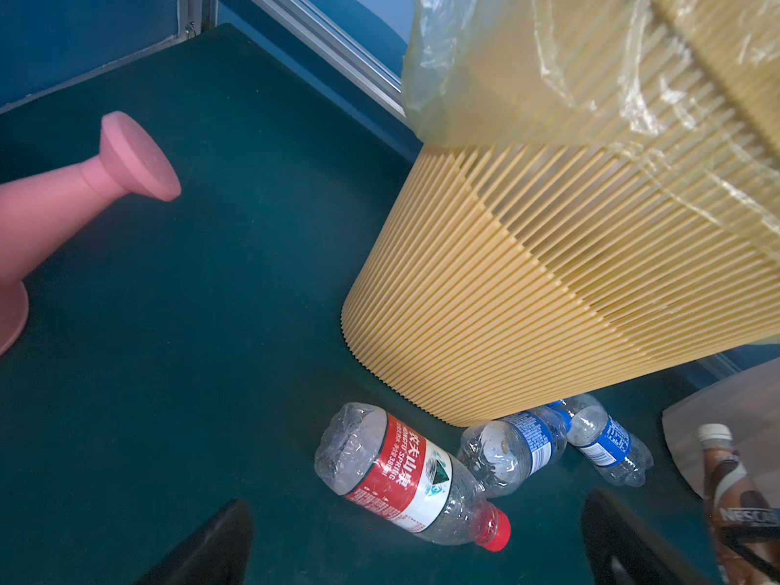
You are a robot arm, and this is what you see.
To center on the blue-capped bottle at 507,447, the arm must translate right.
Projected onto the approach axis, the distance from the fingertips to the blue-capped bottle at 507,447 comes to fifteen centimetres.
